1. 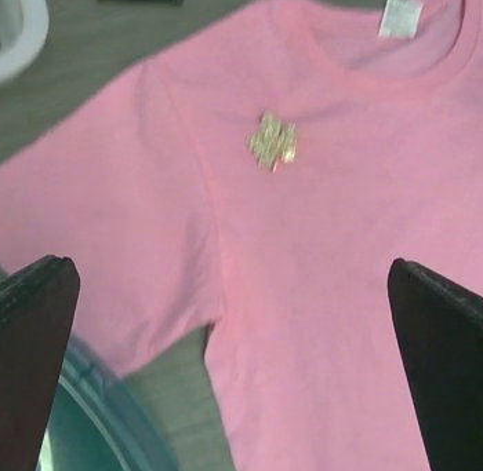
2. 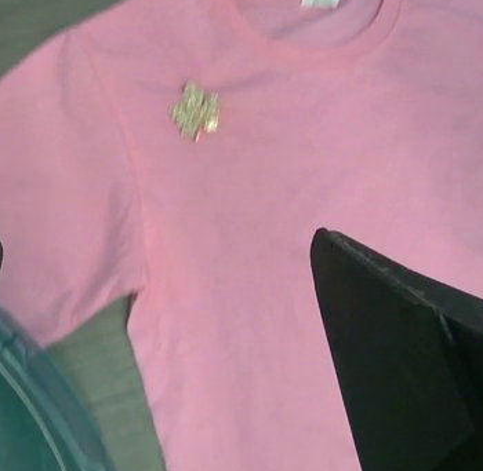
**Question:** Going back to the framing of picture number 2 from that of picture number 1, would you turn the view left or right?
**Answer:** Right.

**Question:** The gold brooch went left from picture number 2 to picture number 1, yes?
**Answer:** No.

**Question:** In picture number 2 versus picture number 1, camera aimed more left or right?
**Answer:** Right.

